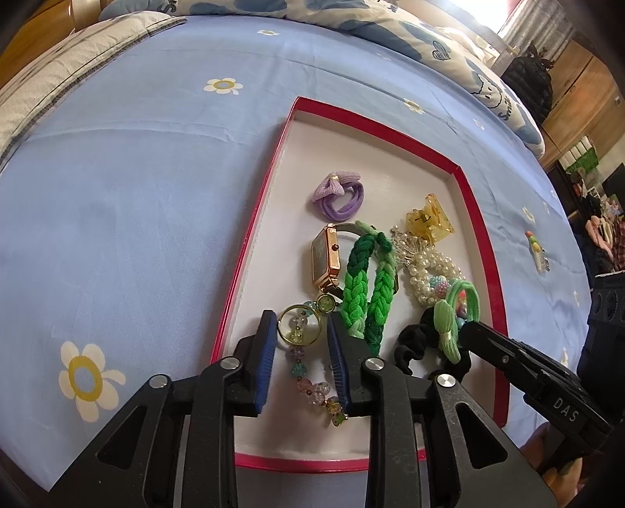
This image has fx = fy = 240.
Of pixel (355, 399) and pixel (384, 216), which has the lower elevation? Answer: pixel (384, 216)
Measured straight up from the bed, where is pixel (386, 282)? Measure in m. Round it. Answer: 0.02
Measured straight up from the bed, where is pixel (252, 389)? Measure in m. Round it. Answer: 0.05
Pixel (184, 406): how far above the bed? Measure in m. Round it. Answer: 0.05
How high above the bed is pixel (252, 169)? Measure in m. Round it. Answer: 0.00
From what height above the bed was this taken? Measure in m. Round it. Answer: 0.13
